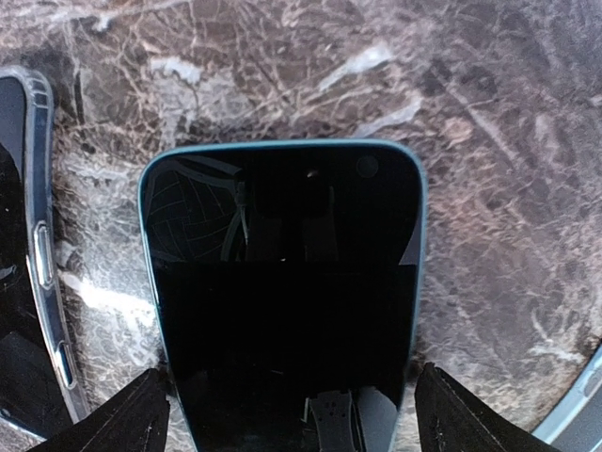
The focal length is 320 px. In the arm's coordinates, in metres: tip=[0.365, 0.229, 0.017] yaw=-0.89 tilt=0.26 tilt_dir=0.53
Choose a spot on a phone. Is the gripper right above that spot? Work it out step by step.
Phone: pixel (285, 245)
Going straight down, the gripper lands at: (293, 390)
Gap right in the image: about -0.002 m
Gap up in the image: about 0.048 m
Image right, in the arm's axes = (cos(yaw), sin(yaw)) = (cos(-0.89), sin(-0.89)) = (0.629, -0.777)
Image up, in the arm's axes = (-sin(yaw), cos(yaw)) = (0.777, 0.629)
Move = gap right * image right + gap up * image up = -0.002 * (0.629, -0.777) + 0.048 * (0.777, 0.629) = (0.036, 0.032) m
Goal = tip + move = (0.365, 0.229) + (0.036, 0.032) = (0.401, 0.261) m
Length of the move = sqrt(0.036^2 + 0.032^2) = 0.048 m
Lined up (within 0.02 m)? 0.048 >= 0.02, so no
